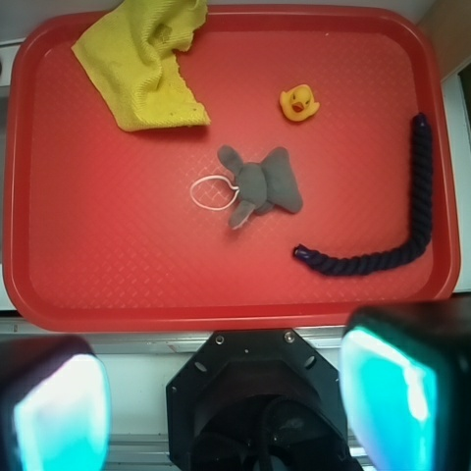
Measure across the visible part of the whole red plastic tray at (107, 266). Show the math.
Physical size: about 40.0 cm
Opposite edges: (5, 173), (450, 160)
Size in pixels = sqrt((450 - 5)^2 + (173 - 160)^2) = 445 px
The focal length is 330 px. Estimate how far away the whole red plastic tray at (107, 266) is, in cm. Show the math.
Depth = focal length * physical size / size in pixels = 330 * 40.0 / 445 = 29.7 cm
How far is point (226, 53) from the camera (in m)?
0.301
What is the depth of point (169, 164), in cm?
29.2
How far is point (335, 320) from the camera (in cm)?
27.0
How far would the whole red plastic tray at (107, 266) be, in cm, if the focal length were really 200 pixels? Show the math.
Depth = focal length * physical size / size in pixels = 200 * 40.0 / 445 = 18.0 cm
